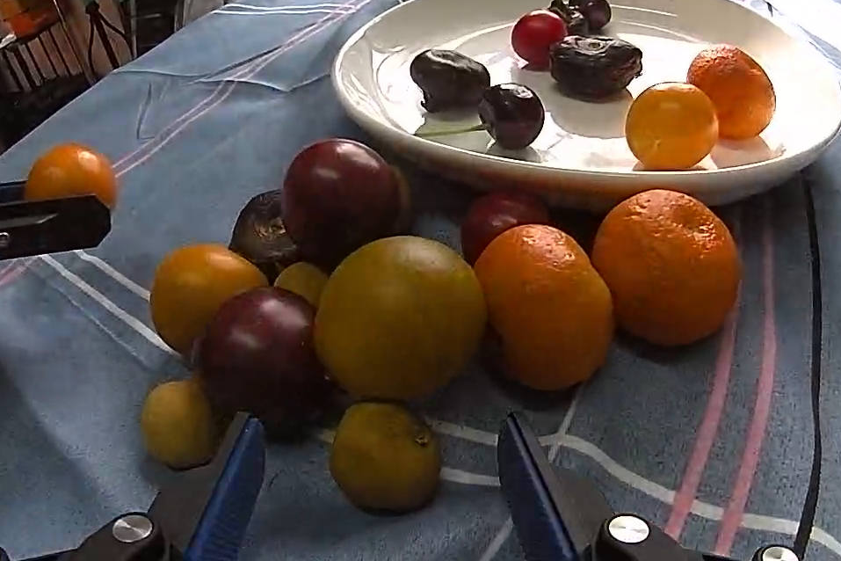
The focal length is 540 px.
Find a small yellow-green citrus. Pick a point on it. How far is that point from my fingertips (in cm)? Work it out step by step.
Where the fingertips would meet: pixel (388, 437), depth ≈ 12.9 cm
Small yellow-green citrus: pixel (384, 456), depth ≈ 12.0 cm
Ahead = object depth - fingertip depth = 12.0 - 12.9 = -0.9 cm
Right of the fingertips ≈ -0.1 cm
Down from the fingertips ≈ 0.2 cm
Total distance = sqrt(ahead^2 + right^2 + down^2) = sqrt((-0.9)^2 + (-0.1)^2 + 0.2^2) = 0.9 cm
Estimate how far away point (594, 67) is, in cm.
22.7
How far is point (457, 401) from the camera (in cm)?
14.8
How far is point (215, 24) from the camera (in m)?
0.46
